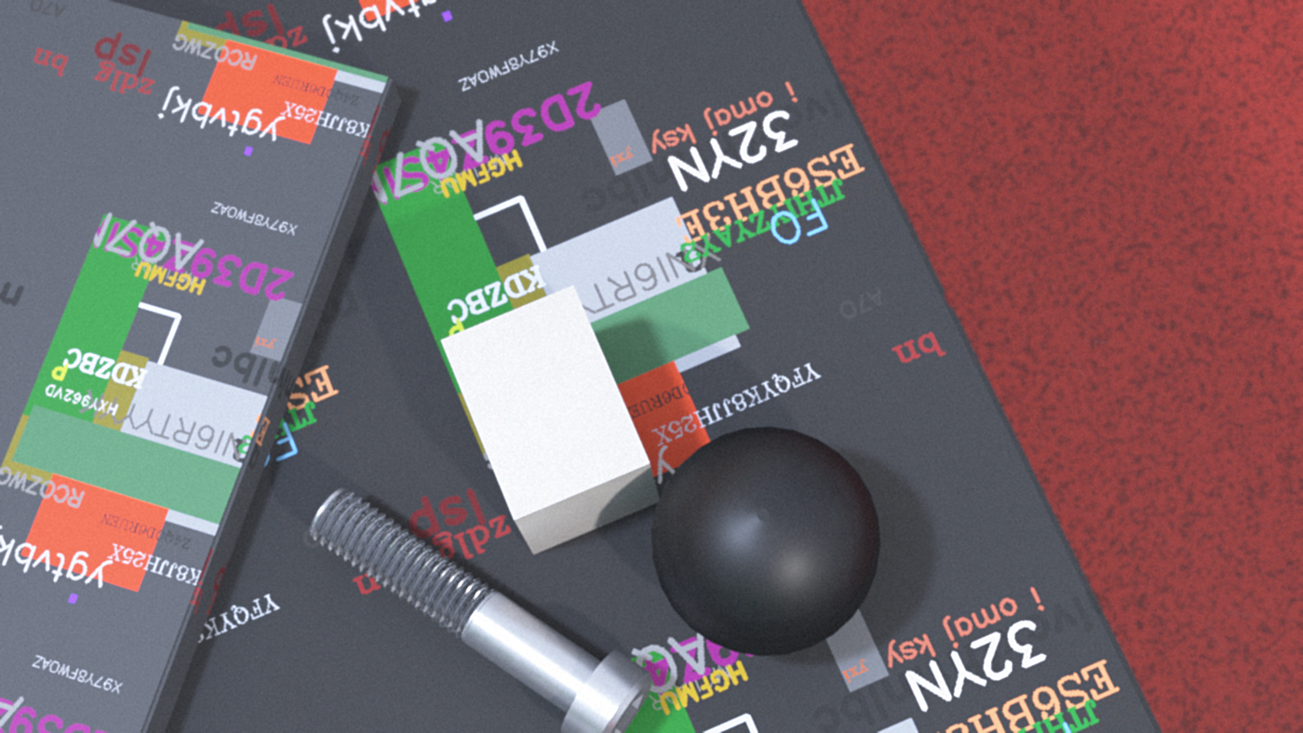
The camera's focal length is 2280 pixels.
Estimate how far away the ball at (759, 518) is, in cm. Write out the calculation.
Real size: about 5.5 cm
Endpoints: (733, 432), (799, 650)
Size in the image = sqrt((799 - 733)^2 + (650 - 432)^2) = 228 px
Depth = focal length * real size / size in the image = 2280 * 5.5 / 228 = 55.0 cm
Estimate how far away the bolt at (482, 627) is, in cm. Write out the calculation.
Real size: about 9.7 cm
Endpoints: (310, 524), (634, 718)
Size in the image = sqrt((634 - 310)^2 + (718 - 524)^2) = 378 px
Depth = focal length * real size / size in the image = 2280 * 9.7 / 378 = 58.5 cm
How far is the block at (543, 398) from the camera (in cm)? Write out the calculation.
Real size: about 6.2 cm
Endpoints: (507, 312), (597, 528)
Size in the image = sqrt((597 - 507)^2 + (528 - 312)^2) = 234 px
Depth = focal length * real size / size in the image = 2280 * 6.2 / 234 = 60.4 cm
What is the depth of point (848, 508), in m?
0.547
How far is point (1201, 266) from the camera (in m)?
1.339
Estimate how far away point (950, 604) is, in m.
0.587
